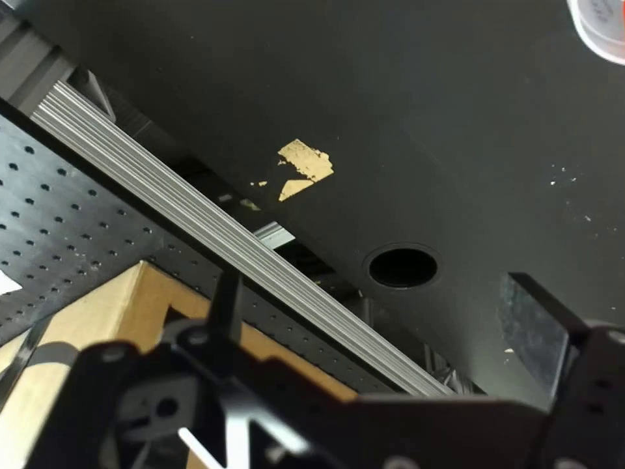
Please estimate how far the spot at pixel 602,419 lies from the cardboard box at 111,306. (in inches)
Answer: The distance is about 14.9 inches.
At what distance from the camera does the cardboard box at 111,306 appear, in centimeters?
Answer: The camera is 39.2 centimeters from the cardboard box at 111,306.
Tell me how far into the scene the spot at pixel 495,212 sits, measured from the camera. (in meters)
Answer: About 0.482 meters from the camera.
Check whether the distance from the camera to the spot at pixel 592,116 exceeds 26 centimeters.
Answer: Yes.
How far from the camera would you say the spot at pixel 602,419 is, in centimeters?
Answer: It's roughly 8.5 centimeters from the lens.
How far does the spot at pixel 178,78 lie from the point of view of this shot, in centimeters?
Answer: Maybe 36.8 centimeters.
